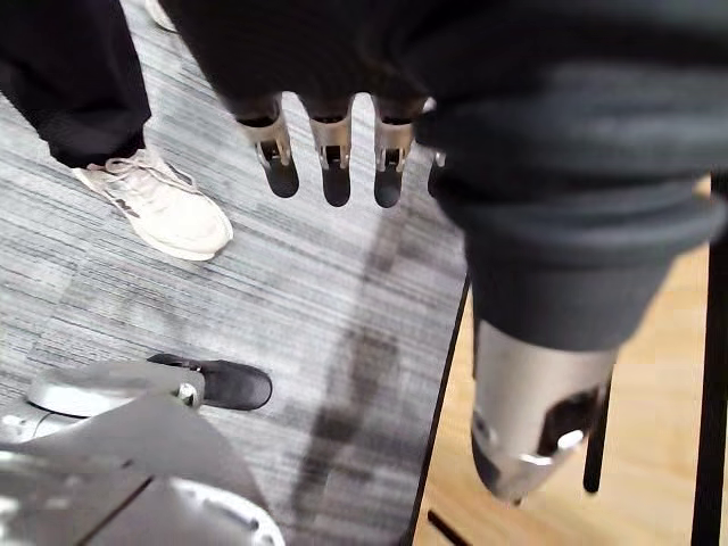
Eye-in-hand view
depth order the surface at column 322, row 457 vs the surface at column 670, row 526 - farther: The surface at column 322, row 457.
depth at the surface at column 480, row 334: 7 cm.
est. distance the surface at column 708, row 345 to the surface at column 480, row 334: 31 cm.
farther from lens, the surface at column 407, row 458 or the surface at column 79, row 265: The surface at column 407, row 458.
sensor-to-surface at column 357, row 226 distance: 67 cm.
